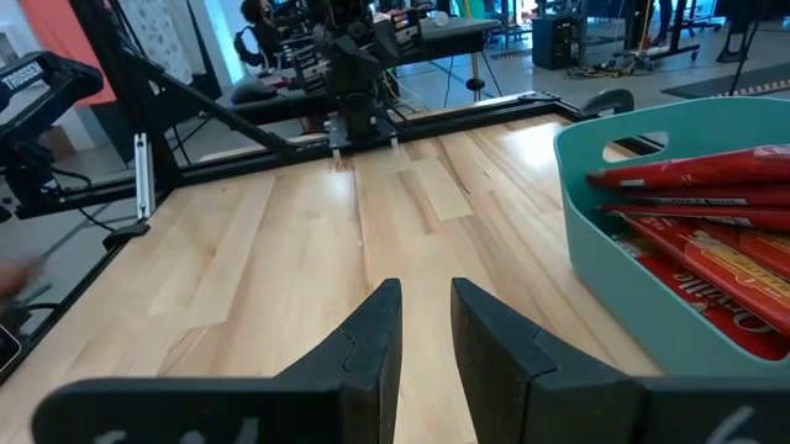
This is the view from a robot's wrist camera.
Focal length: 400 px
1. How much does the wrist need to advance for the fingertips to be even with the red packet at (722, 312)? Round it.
approx. 9 centimetres
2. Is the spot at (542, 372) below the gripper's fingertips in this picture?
yes
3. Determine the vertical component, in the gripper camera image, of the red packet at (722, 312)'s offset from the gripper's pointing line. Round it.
7 centimetres down
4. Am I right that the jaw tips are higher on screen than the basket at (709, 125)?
no
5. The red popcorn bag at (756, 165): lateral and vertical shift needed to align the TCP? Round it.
20 centimetres to the right, 1 centimetre up
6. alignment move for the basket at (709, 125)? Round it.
26 centimetres to the right, 2 centimetres up
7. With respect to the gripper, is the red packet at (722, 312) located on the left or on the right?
right
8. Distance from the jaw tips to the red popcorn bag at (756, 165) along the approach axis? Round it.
approx. 13 centimetres
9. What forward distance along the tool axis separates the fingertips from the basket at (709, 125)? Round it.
approx. 25 centimetres
